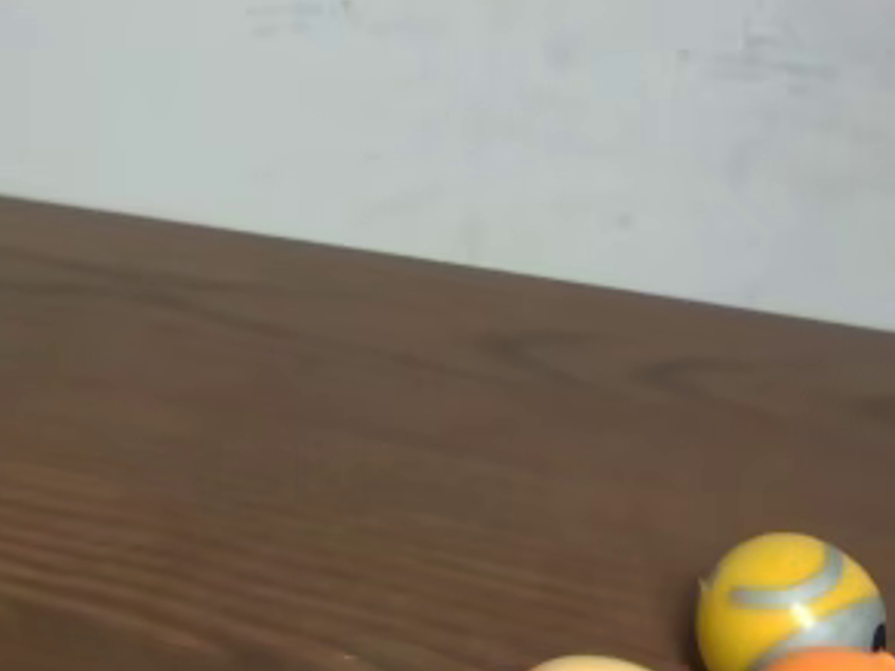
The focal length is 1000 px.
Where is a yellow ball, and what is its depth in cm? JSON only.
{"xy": [795, 601], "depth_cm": 29.9}
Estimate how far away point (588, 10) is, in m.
0.53
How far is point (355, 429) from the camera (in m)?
0.45
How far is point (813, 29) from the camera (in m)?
0.51
